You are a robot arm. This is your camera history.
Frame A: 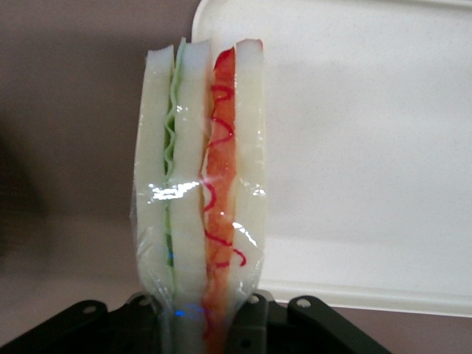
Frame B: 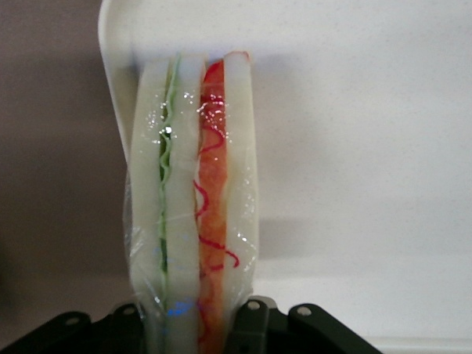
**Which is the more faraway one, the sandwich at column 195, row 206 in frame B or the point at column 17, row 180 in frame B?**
the point at column 17, row 180 in frame B

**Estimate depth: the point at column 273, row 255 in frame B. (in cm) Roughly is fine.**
20 cm

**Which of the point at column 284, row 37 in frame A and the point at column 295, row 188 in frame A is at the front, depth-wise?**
the point at column 284, row 37 in frame A

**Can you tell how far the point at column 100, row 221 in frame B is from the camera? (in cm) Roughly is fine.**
21 cm

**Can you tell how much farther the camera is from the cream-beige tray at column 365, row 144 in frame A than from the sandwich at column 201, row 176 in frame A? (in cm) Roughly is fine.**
13 cm

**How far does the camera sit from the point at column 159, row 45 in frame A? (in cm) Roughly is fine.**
20 cm

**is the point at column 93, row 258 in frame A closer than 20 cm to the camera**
no

